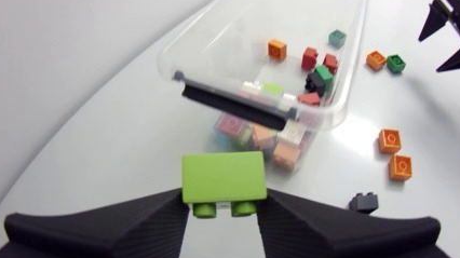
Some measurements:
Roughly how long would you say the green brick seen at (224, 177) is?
I make the green brick seen at (224, 177) about 34 millimeters.
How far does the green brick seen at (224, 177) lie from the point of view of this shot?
Roughly 101 millimeters.
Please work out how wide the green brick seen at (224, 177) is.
roughly 20 millimeters
